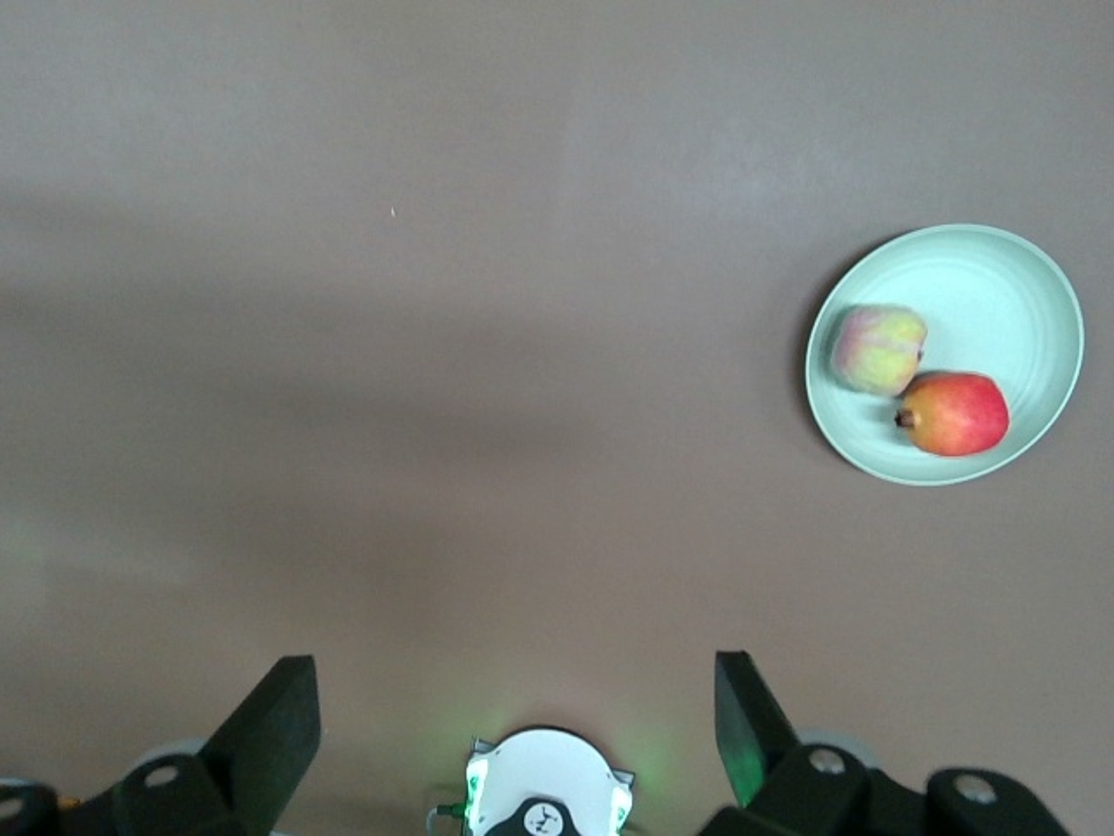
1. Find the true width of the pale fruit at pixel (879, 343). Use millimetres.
Approximately 64 mm
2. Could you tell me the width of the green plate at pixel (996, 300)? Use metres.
Approximately 0.231 m
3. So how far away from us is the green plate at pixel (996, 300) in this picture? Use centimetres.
Approximately 57.8 cm
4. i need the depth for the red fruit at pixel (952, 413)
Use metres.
Approximately 0.529 m
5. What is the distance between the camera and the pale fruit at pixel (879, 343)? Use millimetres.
Approximately 540 mm
